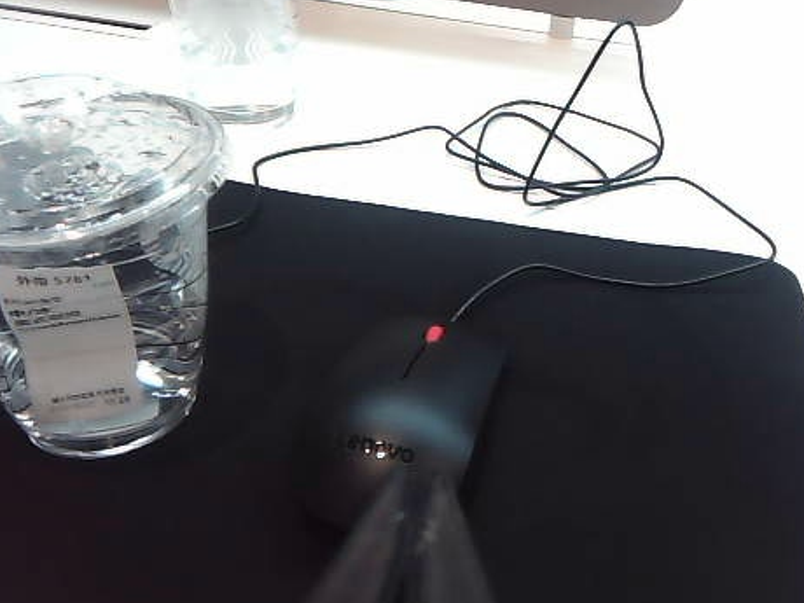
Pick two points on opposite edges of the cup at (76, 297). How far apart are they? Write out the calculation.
Physical span: about 12.8 cm
Opposite edges: (76, 76), (76, 457)
Span in the image = 457 - 76 = 381 px
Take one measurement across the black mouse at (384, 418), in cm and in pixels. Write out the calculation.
Physical span: about 5.9 cm
Opposite edges: (316, 394), (472, 449)
Span in the image = sqrt((472 - 316)^2 + (449 - 394)^2) = 165 px
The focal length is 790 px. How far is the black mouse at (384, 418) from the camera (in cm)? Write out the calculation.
Distance from the camera = focal length * physical span / span in the image = 790 * 5.9 / 165 = 28.2 cm
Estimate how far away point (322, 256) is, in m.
0.383
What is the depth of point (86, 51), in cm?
58.2
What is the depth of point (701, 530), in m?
0.268
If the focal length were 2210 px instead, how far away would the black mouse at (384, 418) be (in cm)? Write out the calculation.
Distance from the camera = focal length * physical span / span in the image = 2210 * 5.9 / 165 = 79.0 cm
